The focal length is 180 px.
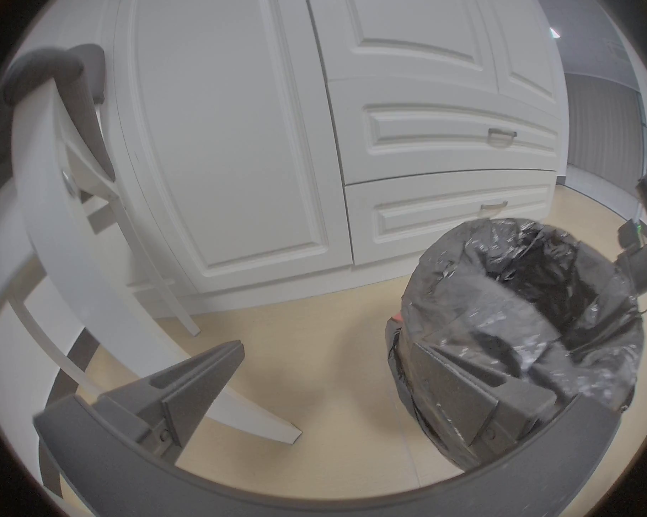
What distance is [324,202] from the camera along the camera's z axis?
1.091 ft

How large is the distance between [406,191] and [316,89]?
0.808ft

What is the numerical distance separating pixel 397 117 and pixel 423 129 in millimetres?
57

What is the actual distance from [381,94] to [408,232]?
0.926 feet

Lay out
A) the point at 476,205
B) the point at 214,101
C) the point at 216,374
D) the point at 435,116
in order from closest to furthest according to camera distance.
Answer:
the point at 216,374 < the point at 214,101 < the point at 435,116 < the point at 476,205

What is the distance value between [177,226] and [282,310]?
0.31 m

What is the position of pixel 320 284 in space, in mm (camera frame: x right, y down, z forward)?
(-7, 63, 445)

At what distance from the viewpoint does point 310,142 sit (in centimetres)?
27.3

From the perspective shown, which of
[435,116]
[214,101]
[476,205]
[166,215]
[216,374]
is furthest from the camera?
[476,205]

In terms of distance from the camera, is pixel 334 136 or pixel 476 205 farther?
pixel 476 205

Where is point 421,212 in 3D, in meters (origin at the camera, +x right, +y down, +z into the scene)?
(0.212, -0.098, 0.361)

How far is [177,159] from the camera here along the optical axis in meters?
0.25

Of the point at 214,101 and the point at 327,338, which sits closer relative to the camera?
the point at 214,101

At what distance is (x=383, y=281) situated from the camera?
18.28 inches

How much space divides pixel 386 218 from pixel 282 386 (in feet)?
1.25

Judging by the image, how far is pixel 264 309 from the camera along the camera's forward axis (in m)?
0.46

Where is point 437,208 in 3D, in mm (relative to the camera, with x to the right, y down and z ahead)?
(250, -110, 357)

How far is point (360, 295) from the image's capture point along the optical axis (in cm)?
44.2

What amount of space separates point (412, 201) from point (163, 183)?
50.1 centimetres

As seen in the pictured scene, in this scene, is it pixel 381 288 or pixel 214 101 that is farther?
pixel 381 288

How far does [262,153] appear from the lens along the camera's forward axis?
274 millimetres

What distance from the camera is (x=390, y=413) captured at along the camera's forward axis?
0.22 metres

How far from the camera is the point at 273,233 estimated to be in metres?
0.36
